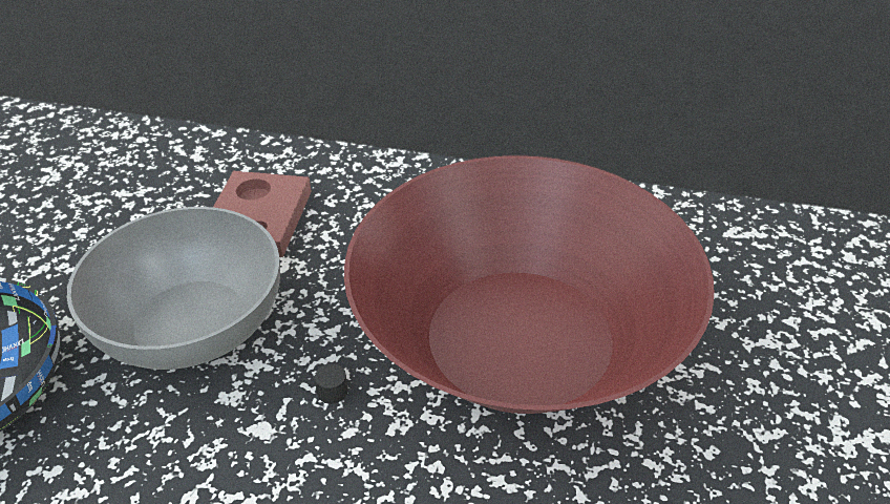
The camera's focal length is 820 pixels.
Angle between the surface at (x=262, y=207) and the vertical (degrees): 90 degrees
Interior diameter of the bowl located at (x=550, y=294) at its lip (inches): 8 inches
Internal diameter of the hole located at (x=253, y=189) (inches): 1 inch
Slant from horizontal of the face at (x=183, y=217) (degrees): 84 degrees
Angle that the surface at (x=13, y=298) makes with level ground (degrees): 75 degrees
